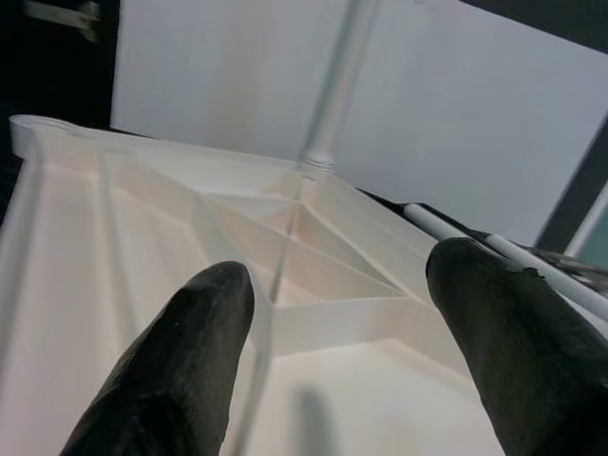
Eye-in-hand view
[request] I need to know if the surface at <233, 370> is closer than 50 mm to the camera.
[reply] No.
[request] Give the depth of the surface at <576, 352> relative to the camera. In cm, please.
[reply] Approximately 5.8 cm.
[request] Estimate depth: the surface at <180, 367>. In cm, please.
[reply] Approximately 6.1 cm.
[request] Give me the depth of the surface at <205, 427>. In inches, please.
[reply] Approximately 2.6 in.
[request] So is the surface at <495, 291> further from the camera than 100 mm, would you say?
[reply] No.
